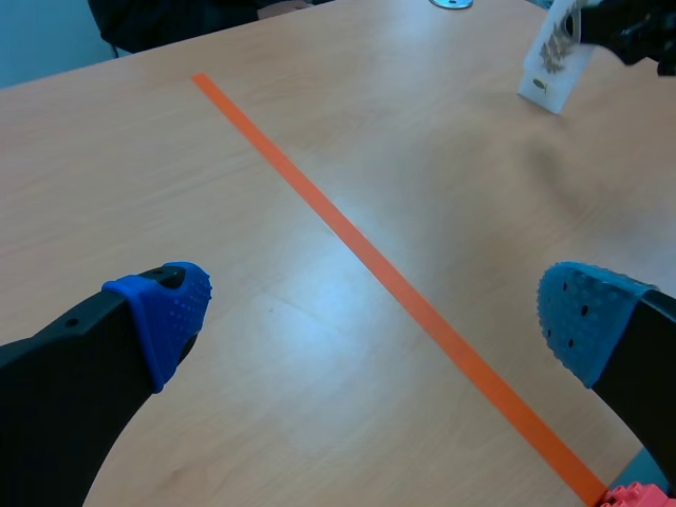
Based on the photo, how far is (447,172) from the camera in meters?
0.43

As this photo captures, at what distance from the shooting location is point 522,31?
61.7 centimetres

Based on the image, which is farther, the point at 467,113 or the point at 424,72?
the point at 424,72

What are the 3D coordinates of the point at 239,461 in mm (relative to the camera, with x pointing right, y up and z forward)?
(-67, -131, 271)

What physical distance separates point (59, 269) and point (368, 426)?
11.18 inches

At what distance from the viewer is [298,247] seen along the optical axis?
0.37 m

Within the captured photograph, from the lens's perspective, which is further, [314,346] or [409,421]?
[314,346]

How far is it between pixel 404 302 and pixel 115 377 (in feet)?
0.92

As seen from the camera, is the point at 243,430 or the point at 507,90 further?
the point at 507,90

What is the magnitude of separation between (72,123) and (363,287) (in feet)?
1.22

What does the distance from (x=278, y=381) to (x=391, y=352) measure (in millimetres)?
88

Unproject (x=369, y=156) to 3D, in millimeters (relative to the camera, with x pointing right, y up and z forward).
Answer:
(29, 111, 441)

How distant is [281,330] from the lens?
1.067 feet

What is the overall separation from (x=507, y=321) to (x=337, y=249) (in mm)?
155

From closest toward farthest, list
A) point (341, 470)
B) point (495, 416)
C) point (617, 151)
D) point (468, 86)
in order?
point (341, 470)
point (495, 416)
point (617, 151)
point (468, 86)

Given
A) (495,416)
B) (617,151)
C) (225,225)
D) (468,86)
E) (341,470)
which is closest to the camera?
(341,470)

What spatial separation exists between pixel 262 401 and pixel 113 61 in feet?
1.58

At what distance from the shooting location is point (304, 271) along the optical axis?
356mm

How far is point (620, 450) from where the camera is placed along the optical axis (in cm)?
28.5

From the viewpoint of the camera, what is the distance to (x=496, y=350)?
12.75 inches

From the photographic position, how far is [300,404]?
294 mm

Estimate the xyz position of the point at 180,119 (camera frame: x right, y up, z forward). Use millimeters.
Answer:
(-180, 158, 461)

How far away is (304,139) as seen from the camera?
45.1 cm
